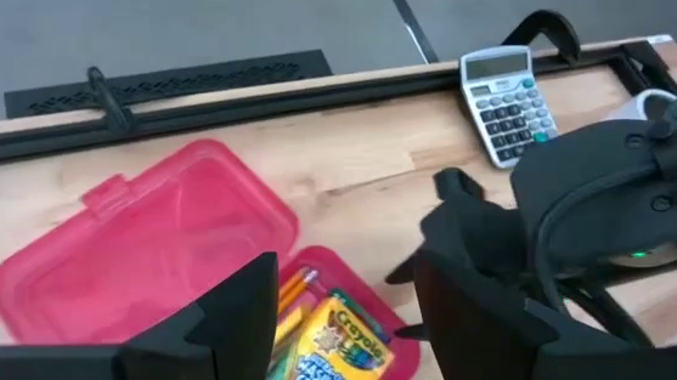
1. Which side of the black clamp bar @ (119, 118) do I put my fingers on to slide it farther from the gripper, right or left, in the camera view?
Right.
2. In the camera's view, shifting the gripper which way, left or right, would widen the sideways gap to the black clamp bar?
Right.
